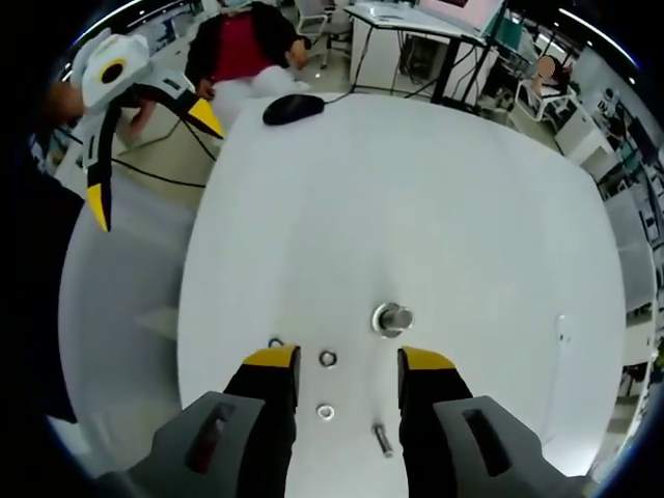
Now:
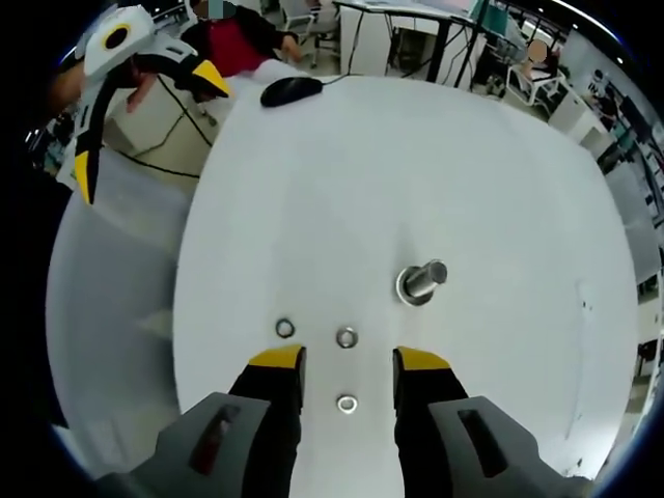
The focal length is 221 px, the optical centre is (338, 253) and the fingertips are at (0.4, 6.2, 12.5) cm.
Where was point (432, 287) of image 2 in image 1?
[400, 329]
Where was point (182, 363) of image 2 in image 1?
[185, 362]
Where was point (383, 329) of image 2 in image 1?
[360, 354]
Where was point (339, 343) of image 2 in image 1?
[321, 361]
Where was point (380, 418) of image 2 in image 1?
[356, 427]
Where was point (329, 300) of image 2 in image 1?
[314, 324]
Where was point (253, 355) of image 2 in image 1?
[247, 355]
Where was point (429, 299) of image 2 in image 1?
[399, 334]
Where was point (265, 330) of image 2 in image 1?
[259, 343]
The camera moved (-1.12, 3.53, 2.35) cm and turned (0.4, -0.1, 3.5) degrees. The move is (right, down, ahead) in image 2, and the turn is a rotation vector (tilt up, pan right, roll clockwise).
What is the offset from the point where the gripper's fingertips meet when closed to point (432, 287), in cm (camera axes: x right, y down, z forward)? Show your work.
In image 1: (400, 329)
Lens distortion: too large to triangulate
Depth ≈ 14.7 cm
Right of the camera ≈ 6.7 cm
Down from the camera ≈ 2.5 cm
From the fingertips = (right, down, depth) − fingertips = (6.7, 2.5, 14.7) − (0.4, 6.2, 12.5) = (6.3, -3.7, 2.2) cm
Between the fingers? no
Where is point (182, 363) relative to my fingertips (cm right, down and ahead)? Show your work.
In image 1: (185, 362)
Lens distortion: too large to triangulate
Depth ≈ 17.2 cm
Right of the camera ≈ -17.0 cm
Down from the camera ≈ 12.0 cm
From the fingertips = (right, down, depth) − fingertips = (-17.0, 12.0, 17.2) − (0.4, 6.2, 12.5) = (-17.4, 5.8, 4.7) cm
Between the fingers? no
